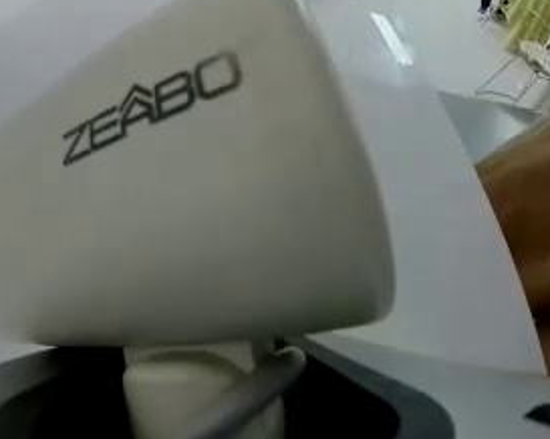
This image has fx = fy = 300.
hair dryer pixel	x=170, y=172
distance the spot at pixel x=180, y=109 to the spot at pixel x=210, y=385 (centimeters)	5.9
distance from camera to the spot at pixel x=121, y=174 (centimeters)	5.0
